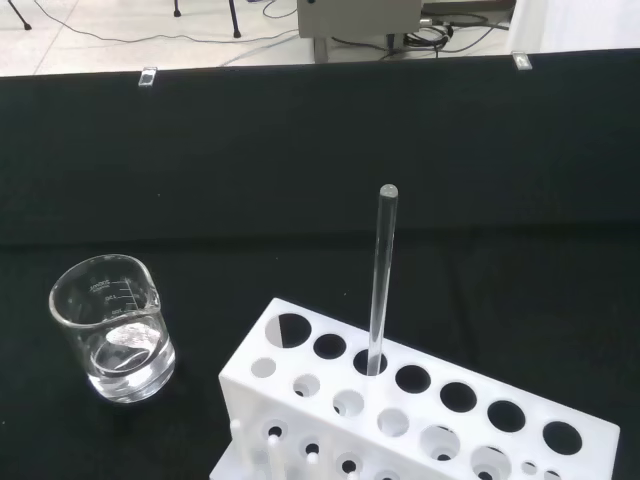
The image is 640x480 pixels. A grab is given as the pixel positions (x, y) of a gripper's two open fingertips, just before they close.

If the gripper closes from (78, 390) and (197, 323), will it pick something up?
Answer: No

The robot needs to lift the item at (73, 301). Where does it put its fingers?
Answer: [[46, 341], [170, 289]]

